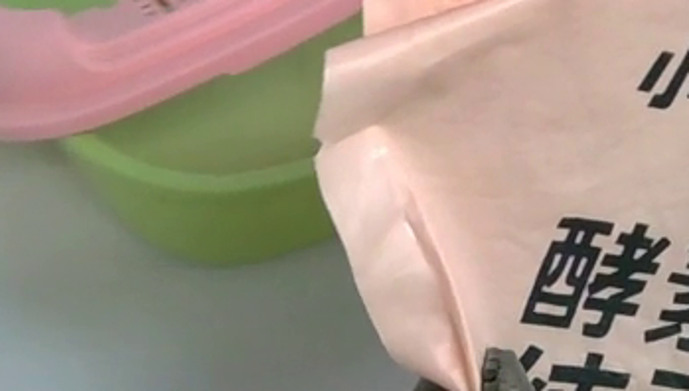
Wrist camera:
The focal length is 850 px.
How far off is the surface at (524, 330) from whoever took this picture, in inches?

5.2

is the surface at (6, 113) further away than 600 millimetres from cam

nope

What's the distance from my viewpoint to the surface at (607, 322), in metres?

0.138

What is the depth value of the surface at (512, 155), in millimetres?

126

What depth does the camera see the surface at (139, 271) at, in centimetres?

38.4

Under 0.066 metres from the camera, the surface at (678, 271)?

nope

